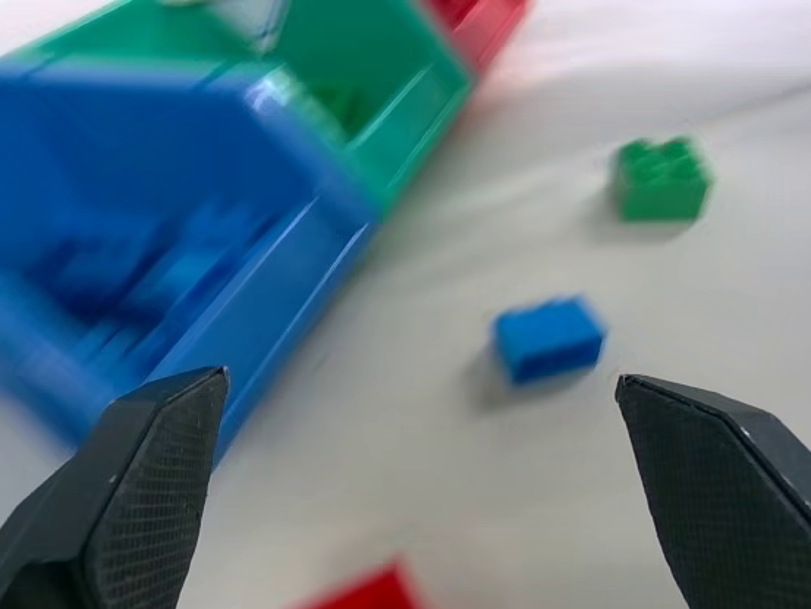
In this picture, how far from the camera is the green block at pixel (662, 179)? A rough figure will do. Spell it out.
Two hundred thirty-eight millimetres
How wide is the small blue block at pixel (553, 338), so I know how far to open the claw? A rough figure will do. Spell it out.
Twenty-three millimetres
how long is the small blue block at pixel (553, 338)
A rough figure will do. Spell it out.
Thirty-four millimetres
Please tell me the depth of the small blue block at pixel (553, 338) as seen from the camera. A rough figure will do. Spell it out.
One hundred eighty-eight millimetres
